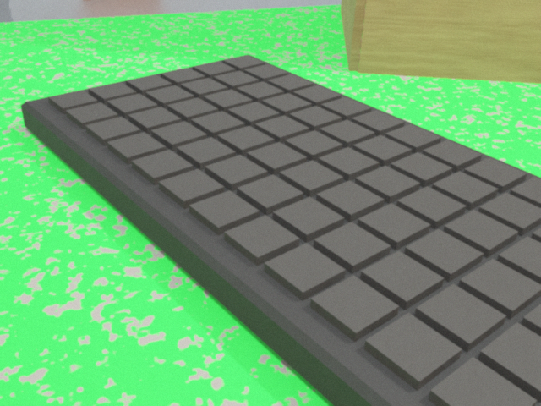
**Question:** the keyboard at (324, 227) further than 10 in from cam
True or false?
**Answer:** false

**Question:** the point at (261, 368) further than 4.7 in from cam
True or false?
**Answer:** true

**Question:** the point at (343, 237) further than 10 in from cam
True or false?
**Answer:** false

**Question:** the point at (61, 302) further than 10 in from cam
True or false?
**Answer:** false

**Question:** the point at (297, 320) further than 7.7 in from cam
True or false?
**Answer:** false

